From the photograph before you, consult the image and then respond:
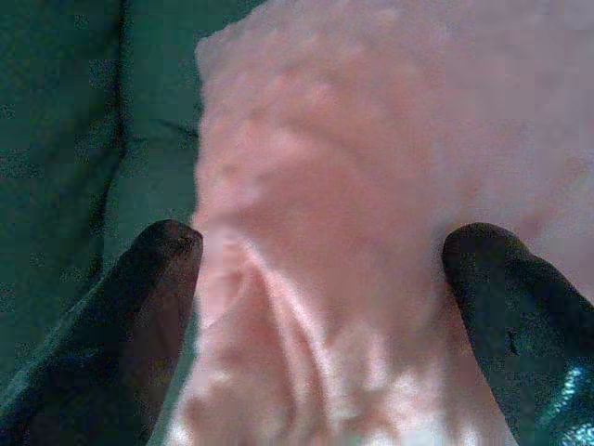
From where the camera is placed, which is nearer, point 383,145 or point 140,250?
point 140,250

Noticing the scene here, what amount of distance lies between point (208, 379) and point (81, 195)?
0.19 m

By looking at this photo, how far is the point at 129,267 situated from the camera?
0.07 meters

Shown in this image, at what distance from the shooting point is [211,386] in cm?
9.1

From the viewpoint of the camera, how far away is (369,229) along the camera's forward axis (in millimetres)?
96

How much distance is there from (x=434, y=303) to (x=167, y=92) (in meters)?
0.24

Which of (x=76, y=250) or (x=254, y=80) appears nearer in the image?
(x=254, y=80)

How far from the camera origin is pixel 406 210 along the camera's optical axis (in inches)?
3.92

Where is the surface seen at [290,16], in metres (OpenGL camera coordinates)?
(-0.004, 0.080, -0.146)

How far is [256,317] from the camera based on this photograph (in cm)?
9.3

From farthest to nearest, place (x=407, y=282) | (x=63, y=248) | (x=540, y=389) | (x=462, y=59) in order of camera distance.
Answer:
(x=63, y=248)
(x=462, y=59)
(x=407, y=282)
(x=540, y=389)

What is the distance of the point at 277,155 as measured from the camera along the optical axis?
0.11 meters

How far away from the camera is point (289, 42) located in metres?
0.14

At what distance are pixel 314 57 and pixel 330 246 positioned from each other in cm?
6.9

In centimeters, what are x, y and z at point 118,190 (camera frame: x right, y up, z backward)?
(-12.3, 2.1, -25.4)

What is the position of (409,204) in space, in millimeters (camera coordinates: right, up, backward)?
(29, 5, -100)

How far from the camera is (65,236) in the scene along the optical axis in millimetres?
223

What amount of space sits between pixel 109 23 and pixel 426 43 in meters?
0.27

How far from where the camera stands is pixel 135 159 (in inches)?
10.28

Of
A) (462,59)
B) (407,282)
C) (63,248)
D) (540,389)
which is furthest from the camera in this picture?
(63,248)

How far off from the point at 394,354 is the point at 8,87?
9.45 inches

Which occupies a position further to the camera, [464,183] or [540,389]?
[464,183]

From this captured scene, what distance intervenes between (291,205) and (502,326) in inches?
2.12
